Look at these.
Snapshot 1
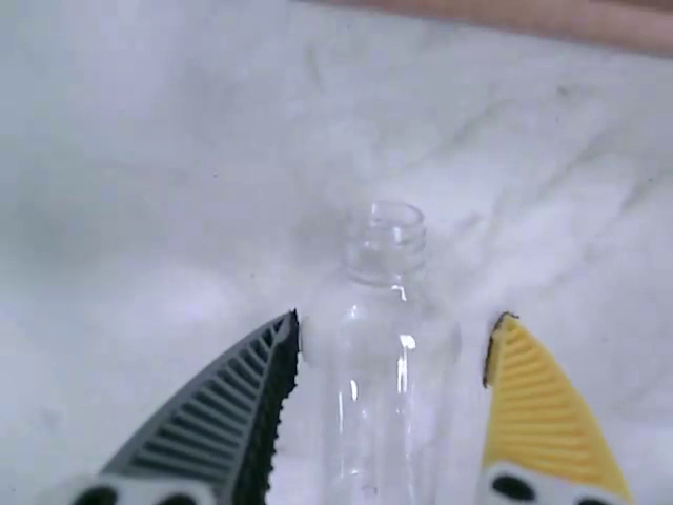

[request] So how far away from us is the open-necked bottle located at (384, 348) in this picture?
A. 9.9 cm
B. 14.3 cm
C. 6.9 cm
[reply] B. 14.3 cm
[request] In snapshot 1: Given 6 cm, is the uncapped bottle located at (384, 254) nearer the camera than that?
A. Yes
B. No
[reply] B. No
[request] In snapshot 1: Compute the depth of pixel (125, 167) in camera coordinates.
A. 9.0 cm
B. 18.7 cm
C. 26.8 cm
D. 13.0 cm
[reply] D. 13.0 cm
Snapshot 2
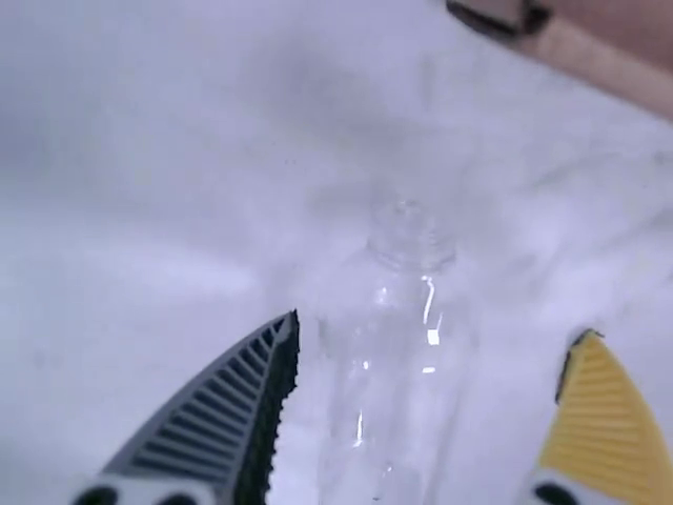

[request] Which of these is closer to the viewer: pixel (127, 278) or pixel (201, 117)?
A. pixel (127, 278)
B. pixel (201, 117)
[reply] B. pixel (201, 117)
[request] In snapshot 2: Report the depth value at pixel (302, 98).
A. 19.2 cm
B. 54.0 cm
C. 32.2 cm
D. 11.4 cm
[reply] D. 11.4 cm
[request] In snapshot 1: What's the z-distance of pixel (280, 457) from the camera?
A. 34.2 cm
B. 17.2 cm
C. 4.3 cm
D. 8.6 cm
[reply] B. 17.2 cm
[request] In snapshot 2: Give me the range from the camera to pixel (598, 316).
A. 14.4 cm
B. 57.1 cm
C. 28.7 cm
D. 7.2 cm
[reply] A. 14.4 cm
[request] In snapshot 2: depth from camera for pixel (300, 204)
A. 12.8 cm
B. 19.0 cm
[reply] A. 12.8 cm
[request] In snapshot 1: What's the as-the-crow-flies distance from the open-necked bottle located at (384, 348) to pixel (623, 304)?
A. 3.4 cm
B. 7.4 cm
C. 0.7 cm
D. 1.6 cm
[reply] B. 7.4 cm
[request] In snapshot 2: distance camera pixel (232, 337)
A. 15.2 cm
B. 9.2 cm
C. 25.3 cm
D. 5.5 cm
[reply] A. 15.2 cm
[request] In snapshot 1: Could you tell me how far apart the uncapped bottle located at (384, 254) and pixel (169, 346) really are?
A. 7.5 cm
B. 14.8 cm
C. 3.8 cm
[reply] A. 7.5 cm
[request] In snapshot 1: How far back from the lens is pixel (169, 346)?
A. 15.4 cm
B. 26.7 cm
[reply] A. 15.4 cm
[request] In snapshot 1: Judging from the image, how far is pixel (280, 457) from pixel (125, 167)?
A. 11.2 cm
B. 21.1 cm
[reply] A. 11.2 cm
